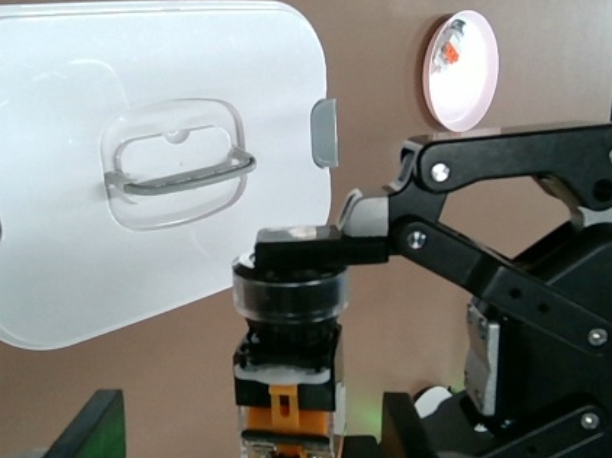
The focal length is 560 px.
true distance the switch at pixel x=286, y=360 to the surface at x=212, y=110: 32 centimetres
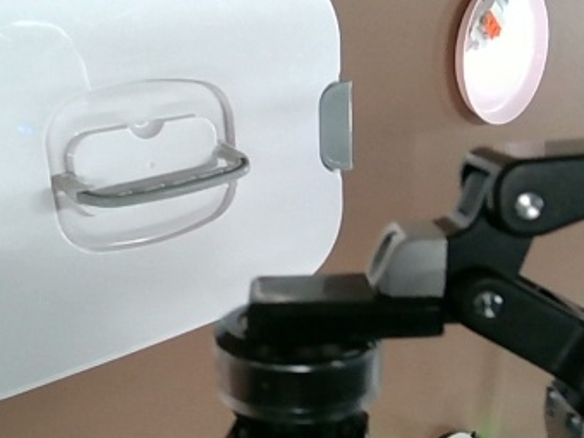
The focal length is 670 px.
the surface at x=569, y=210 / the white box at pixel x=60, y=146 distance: 31 centimetres
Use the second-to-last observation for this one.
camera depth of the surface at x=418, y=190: 16 centimetres
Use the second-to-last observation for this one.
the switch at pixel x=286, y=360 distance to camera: 16 centimetres
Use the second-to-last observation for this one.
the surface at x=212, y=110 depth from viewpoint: 45 centimetres
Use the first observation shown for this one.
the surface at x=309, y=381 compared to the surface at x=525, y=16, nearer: the surface at x=309, y=381
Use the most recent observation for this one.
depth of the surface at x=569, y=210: 12 centimetres
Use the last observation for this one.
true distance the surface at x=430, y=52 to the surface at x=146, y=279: 50 centimetres
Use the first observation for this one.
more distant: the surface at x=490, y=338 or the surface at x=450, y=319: the surface at x=450, y=319
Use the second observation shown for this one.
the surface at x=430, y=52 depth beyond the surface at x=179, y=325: 33 centimetres
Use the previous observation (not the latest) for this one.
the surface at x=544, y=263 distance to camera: 17 centimetres
